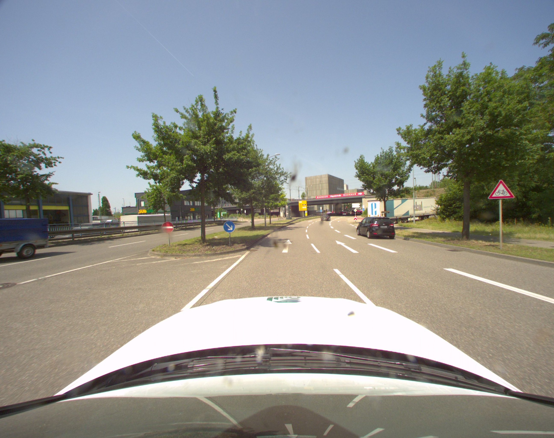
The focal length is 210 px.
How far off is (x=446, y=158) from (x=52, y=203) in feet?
129

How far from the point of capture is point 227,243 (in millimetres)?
11274

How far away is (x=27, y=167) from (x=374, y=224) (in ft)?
71.6

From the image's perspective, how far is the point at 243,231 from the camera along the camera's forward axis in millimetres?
20364

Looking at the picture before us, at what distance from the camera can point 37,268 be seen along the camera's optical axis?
6.90m

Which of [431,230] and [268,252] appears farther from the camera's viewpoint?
[431,230]

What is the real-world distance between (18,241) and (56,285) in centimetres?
622

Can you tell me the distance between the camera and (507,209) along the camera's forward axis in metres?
21.4

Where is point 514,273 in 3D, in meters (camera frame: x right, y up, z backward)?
(6.14, -1.45, -5.44)

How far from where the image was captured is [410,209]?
34137 millimetres

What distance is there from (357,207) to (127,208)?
44700 mm

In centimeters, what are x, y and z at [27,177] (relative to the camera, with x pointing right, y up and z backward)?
(-1329, 209, -1087)

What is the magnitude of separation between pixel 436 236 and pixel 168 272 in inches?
607

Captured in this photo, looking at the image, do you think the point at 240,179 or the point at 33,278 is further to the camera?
the point at 240,179

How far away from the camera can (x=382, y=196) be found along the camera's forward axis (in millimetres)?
20492

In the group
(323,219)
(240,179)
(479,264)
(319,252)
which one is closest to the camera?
(479,264)

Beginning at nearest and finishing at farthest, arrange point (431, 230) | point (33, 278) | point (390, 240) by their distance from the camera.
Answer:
1. point (33, 278)
2. point (390, 240)
3. point (431, 230)

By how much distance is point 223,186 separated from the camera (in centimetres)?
1213

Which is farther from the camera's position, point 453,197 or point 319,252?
point 453,197

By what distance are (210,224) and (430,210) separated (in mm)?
38202

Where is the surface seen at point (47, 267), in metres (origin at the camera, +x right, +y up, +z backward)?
(-7.96, -1.66, -7.06)

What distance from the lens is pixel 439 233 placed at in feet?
50.5

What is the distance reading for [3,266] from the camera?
729 cm
